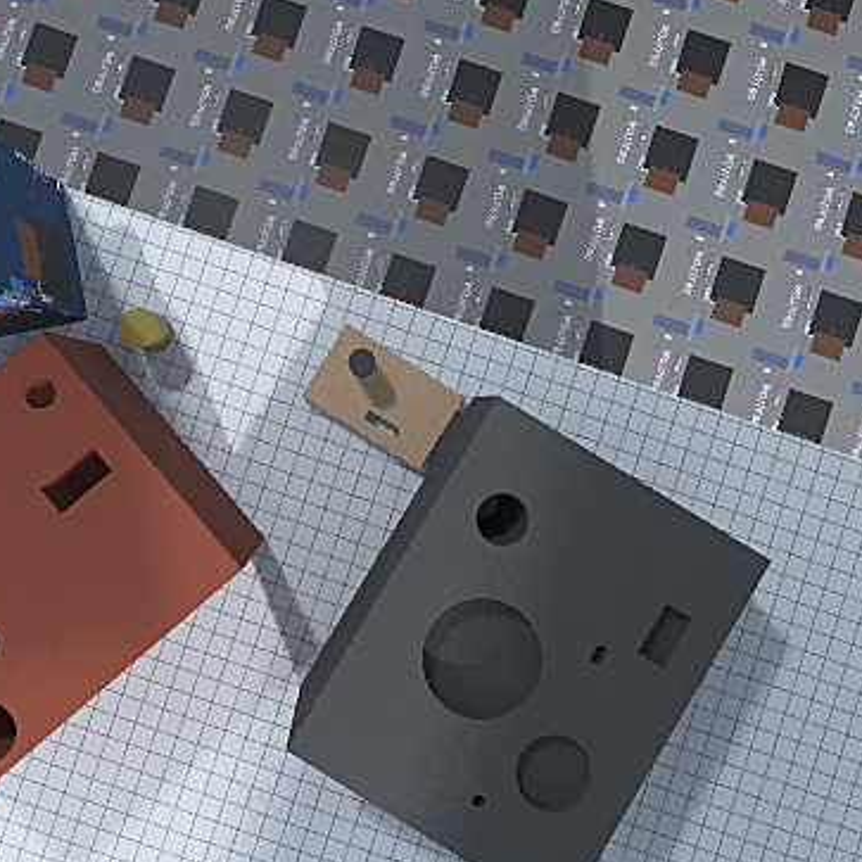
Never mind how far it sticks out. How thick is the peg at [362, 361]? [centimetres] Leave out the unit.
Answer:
1.2
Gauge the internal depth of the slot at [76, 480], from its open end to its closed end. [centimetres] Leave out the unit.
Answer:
2.3
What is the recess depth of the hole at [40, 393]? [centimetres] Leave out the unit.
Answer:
0.5
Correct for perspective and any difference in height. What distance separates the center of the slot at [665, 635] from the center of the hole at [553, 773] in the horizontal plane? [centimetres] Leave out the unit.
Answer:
7.0
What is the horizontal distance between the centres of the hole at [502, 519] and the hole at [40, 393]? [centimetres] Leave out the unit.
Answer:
19.2
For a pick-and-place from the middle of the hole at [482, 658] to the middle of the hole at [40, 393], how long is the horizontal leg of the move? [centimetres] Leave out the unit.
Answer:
20.6
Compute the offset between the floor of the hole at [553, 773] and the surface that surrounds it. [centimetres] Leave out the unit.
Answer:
0.9
